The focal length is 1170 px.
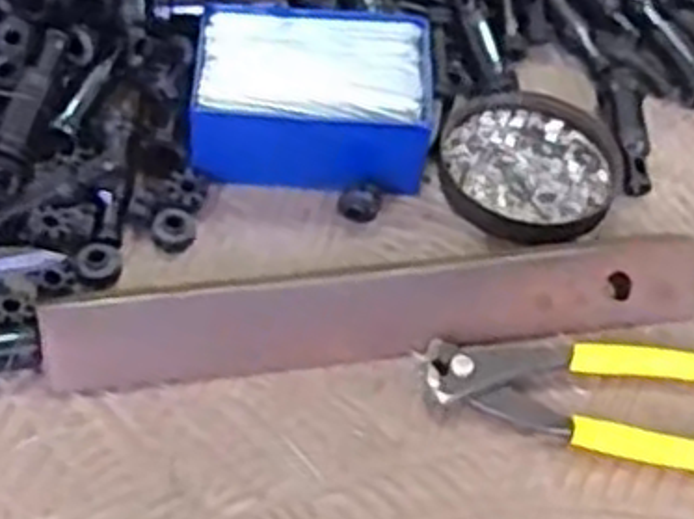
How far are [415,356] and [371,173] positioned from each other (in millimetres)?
97

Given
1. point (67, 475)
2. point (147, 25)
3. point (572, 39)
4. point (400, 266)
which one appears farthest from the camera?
point (572, 39)

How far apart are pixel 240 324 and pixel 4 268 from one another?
10.3 centimetres

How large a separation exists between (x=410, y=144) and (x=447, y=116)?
55 mm

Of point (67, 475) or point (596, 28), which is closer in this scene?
point (67, 475)

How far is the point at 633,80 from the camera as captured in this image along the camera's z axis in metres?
0.610

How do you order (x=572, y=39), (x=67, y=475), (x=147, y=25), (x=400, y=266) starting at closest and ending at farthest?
(x=67, y=475), (x=400, y=266), (x=147, y=25), (x=572, y=39)

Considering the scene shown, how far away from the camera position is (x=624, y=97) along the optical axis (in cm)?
59.5

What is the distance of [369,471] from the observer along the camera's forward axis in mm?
468

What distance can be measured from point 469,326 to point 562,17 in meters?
0.210

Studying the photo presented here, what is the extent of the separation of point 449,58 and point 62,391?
262 mm

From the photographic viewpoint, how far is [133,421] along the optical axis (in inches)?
18.71

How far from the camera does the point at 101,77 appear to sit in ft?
1.851

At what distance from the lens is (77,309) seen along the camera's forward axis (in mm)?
477

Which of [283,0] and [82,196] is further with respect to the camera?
[283,0]

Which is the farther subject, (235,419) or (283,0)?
(283,0)

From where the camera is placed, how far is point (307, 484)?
1.519 ft

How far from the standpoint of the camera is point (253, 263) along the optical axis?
533mm

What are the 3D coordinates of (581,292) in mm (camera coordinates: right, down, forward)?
(103, 15, 517)

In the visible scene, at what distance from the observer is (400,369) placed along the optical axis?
496mm

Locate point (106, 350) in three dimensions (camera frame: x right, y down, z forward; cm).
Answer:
(-10.0, 3.8, 48.2)

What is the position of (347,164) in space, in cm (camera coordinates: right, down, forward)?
(0.0, -4.4, 54.7)

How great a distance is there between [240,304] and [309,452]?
6.9 cm
